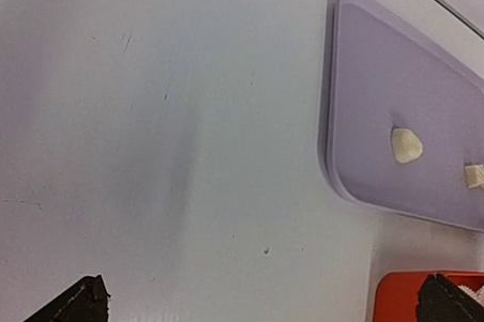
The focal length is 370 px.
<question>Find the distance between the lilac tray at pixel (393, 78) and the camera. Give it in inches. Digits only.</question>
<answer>14.1</answer>
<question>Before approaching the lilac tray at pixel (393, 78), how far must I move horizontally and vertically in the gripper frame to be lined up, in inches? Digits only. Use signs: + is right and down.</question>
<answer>+5.3, +1.2</answer>
